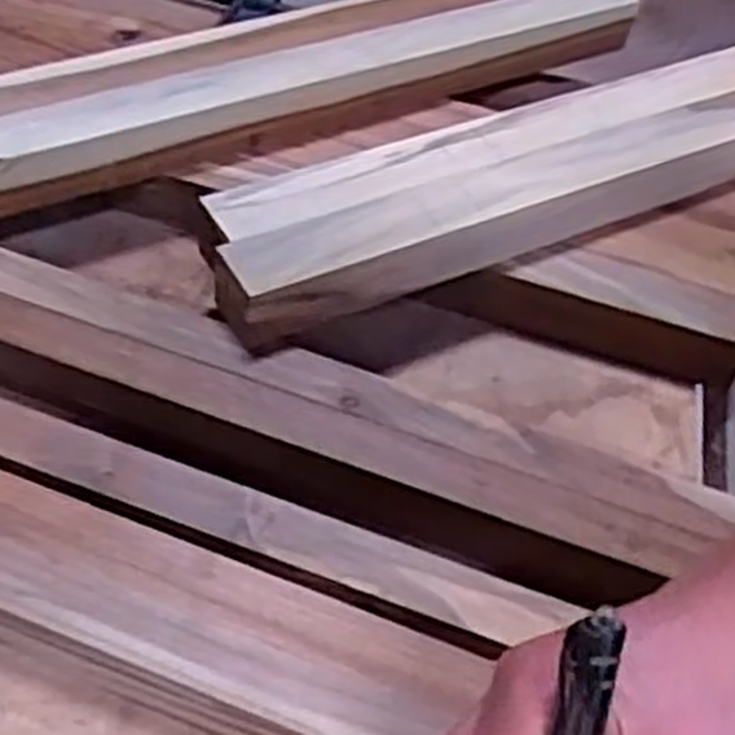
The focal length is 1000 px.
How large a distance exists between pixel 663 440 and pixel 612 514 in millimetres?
105

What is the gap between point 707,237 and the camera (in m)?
0.635

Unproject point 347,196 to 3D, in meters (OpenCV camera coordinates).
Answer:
(-0.012, -0.096, 0.559)

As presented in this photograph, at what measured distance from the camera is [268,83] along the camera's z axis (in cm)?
61.8

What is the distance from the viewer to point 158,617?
42.0 centimetres

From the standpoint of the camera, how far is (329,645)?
42.2 centimetres

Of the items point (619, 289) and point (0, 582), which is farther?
point (619, 289)

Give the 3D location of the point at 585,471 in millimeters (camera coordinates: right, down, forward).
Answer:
(107, 51, 504)

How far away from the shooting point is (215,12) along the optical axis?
0.791 m

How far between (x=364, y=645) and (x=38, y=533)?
0.152 meters

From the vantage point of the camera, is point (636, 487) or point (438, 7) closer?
point (636, 487)

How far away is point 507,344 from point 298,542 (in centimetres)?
20.8

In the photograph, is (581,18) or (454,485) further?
(581,18)

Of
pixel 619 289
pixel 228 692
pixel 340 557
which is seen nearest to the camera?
pixel 228 692

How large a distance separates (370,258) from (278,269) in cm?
5.0

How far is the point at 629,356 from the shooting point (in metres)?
0.601

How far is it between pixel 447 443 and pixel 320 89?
25.9 cm

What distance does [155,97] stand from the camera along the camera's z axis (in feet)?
1.939

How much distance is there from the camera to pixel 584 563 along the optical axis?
477 mm

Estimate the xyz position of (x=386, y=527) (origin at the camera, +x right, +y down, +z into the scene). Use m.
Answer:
(0.009, 0.080, 0.503)

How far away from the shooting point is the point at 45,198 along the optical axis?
57.4cm

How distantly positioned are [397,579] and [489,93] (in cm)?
41.4

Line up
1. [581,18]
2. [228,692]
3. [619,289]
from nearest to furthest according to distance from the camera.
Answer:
1. [228,692]
2. [619,289]
3. [581,18]
